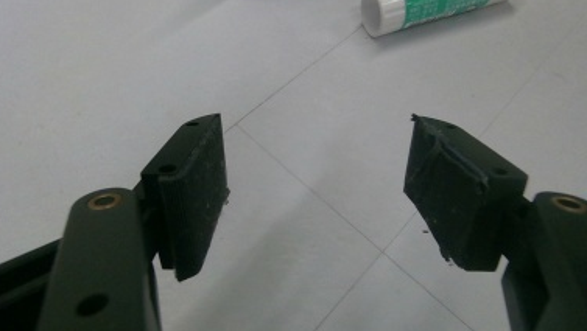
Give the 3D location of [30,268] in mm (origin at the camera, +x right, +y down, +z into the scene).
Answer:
(-53, 21, 67)

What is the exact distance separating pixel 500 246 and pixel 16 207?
0.617 ft

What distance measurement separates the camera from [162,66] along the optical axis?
0.190 meters

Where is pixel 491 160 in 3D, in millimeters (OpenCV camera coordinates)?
(48, -1, 81)

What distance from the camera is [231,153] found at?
0.163 m

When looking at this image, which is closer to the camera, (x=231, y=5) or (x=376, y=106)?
(x=376, y=106)

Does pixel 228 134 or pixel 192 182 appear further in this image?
pixel 228 134

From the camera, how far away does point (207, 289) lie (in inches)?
5.22

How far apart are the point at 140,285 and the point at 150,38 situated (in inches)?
7.25

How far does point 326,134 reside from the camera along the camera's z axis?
0.547 feet

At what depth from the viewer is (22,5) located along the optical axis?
217 millimetres

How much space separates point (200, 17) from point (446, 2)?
0.469 feet

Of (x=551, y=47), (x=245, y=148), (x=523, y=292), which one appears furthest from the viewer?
(x=551, y=47)

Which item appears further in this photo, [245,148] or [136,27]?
[136,27]

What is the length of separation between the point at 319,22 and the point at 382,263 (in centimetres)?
14.5

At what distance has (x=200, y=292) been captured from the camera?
0.434ft

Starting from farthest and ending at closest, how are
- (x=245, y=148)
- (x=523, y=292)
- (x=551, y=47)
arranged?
(x=551, y=47) → (x=245, y=148) → (x=523, y=292)

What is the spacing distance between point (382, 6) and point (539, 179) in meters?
0.114

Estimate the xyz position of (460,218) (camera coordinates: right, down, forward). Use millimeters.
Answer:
(42, 13, 84)

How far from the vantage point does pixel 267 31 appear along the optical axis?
0.663 ft

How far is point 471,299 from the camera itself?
129mm

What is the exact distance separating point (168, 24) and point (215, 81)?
0.188 feet

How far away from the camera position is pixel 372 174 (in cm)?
15.6
